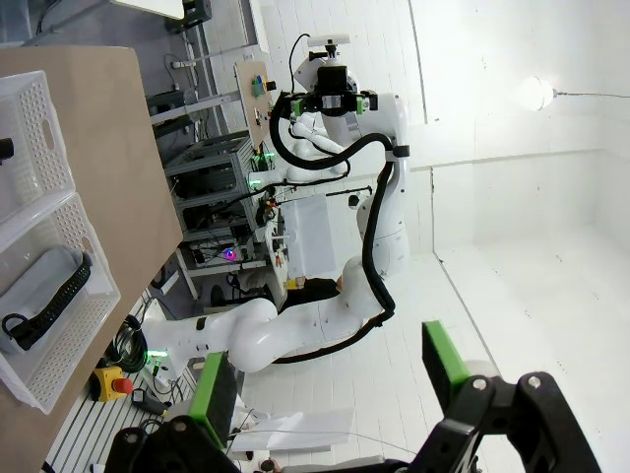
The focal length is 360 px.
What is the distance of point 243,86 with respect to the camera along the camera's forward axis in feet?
6.775

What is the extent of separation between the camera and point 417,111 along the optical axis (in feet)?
11.156

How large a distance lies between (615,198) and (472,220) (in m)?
1.926

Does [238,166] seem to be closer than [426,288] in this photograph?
Yes

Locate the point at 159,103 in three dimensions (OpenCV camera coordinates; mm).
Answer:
(-1058, -992, 2250)

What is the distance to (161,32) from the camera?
2.600 metres

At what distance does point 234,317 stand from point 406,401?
2.028 m

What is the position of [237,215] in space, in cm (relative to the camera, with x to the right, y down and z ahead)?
(-54.4, -21.8, 267.8)

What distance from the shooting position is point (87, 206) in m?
0.627

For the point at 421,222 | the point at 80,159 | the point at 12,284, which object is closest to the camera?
the point at 12,284

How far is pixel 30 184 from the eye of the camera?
462mm

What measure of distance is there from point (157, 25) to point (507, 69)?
346.7 cm

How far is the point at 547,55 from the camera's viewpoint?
9.485 feet

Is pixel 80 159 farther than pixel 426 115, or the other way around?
pixel 426 115

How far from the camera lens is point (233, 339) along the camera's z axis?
868mm

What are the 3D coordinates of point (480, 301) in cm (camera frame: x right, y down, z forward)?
(165.2, 54.9, 314.0)

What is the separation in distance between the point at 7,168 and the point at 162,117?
1.921 m

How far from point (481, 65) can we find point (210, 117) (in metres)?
2.915

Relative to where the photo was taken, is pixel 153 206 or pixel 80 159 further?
pixel 153 206

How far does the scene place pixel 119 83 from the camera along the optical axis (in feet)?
2.424

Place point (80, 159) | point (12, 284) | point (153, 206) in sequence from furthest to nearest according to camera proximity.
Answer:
1. point (153, 206)
2. point (80, 159)
3. point (12, 284)

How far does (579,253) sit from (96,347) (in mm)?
4364

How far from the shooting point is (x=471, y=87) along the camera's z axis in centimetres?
320.8
